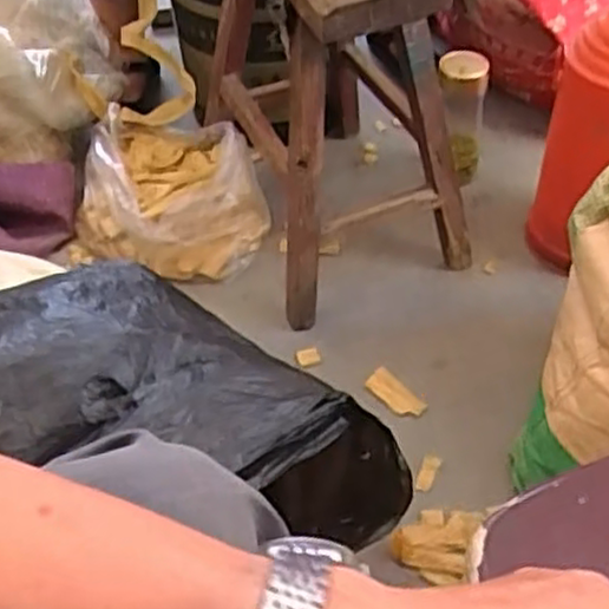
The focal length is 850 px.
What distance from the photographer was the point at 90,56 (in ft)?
4.365

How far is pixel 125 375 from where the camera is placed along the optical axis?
689 millimetres

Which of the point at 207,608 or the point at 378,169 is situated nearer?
the point at 207,608

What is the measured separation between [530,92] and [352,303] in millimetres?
507

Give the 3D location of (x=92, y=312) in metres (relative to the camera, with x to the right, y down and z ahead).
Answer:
(-0.181, 0.006, 0.732)

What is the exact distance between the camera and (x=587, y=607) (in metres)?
0.280

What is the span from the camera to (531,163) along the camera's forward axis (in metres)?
1.261

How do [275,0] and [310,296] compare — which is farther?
[310,296]

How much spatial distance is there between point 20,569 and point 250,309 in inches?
33.49

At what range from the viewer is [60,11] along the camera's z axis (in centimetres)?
134.2

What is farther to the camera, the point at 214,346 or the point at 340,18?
the point at 340,18

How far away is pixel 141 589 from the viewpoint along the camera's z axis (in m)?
0.258

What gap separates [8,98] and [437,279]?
64.7 centimetres

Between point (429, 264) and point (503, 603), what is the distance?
0.885m

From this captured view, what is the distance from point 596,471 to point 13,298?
535 millimetres

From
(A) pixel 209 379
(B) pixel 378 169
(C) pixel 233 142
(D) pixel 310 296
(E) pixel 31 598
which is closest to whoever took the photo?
(E) pixel 31 598

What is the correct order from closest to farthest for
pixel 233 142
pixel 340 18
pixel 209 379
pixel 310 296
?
pixel 209 379
pixel 340 18
pixel 310 296
pixel 233 142

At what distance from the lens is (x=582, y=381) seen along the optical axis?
817 mm

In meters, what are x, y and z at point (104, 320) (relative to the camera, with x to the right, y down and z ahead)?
(-0.169, 0.013, 0.723)

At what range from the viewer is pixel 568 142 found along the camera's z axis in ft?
3.430

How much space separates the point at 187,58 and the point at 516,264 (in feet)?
2.004

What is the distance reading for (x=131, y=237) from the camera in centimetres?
112.3

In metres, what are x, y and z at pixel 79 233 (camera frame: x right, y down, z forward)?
(-0.316, -0.101, 1.193)
